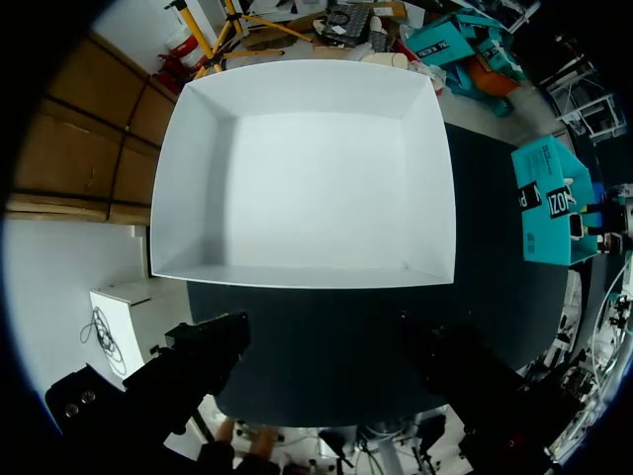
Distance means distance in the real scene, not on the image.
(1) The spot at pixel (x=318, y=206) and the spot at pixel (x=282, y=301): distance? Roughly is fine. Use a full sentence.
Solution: The direct distance between the spot at pixel (x=318, y=206) and the spot at pixel (x=282, y=301) works out to 7 inches.
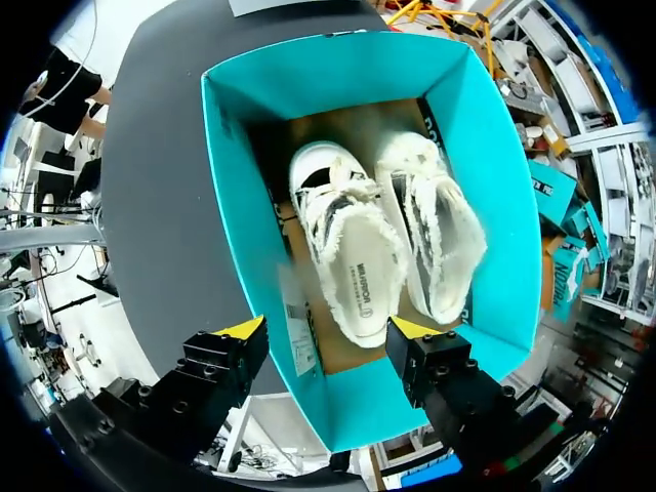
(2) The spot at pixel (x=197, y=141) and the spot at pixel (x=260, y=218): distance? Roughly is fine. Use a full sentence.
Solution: The direct distance between the spot at pixel (x=197, y=141) and the spot at pixel (x=260, y=218) works out to 8 inches.
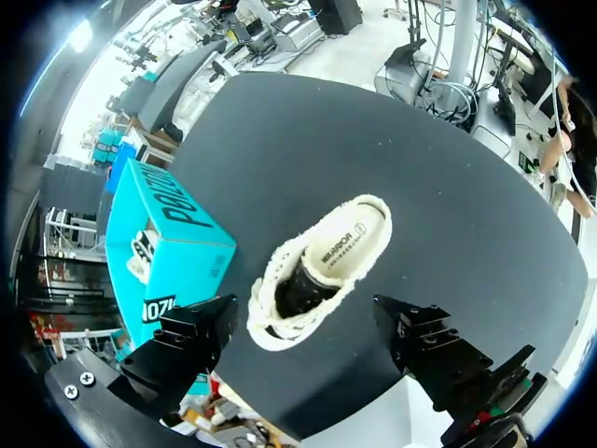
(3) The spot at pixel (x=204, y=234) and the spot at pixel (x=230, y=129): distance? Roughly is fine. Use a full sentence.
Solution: The direct distance between the spot at pixel (x=204, y=234) and the spot at pixel (x=230, y=129) works out to 11 inches.
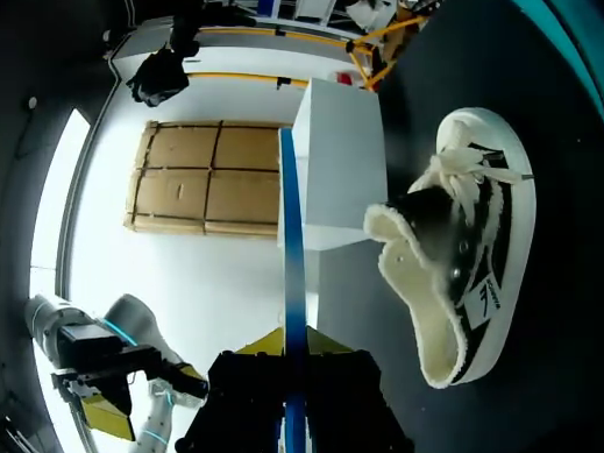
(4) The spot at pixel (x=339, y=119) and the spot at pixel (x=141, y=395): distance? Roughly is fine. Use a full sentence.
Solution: The direct distance between the spot at pixel (x=339, y=119) and the spot at pixel (x=141, y=395) works out to 79 inches.
